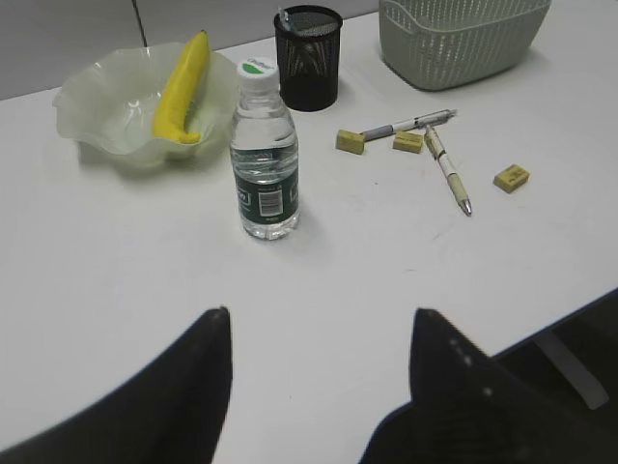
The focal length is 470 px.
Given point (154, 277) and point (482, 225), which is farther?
point (482, 225)

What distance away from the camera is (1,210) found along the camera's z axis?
49.0 centimetres

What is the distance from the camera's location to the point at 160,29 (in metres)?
0.664

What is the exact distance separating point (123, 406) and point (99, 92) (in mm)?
581

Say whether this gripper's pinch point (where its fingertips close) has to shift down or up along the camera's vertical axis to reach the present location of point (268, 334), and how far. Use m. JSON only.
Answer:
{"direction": "down", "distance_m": 0.064}

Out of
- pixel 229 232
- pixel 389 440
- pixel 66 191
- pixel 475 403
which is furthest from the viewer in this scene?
pixel 66 191

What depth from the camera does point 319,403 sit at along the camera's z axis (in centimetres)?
35.1

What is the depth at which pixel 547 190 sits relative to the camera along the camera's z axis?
1.640ft

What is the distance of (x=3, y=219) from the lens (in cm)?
48.0

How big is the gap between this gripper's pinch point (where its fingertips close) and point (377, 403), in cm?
25.7

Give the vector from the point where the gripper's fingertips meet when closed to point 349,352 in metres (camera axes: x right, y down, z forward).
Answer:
(0.029, 0.075, 0.258)

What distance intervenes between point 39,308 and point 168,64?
340mm

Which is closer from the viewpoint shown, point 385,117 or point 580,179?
point 580,179

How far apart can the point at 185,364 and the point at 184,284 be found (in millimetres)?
348

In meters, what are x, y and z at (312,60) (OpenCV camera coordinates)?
(0.004, -0.178, 0.552)

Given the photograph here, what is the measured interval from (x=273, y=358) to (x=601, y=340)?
1125 mm

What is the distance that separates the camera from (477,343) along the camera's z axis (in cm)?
38.3

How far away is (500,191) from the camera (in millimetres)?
500

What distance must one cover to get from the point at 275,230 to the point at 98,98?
0.304 meters

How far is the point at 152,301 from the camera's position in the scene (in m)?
0.412

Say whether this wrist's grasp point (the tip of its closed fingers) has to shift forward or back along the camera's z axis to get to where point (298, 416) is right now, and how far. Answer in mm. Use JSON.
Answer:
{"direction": "forward", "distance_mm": 224}

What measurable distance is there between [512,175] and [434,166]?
0.262 feet

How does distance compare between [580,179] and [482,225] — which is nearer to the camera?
[482,225]

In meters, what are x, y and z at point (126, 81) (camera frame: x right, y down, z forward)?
(-0.230, -0.166, 0.602)

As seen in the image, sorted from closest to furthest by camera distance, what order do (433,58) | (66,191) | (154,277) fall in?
(154,277) → (66,191) → (433,58)

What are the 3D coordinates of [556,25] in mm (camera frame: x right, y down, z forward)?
(387, -294, 750)

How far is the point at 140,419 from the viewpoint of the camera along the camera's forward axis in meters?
0.072
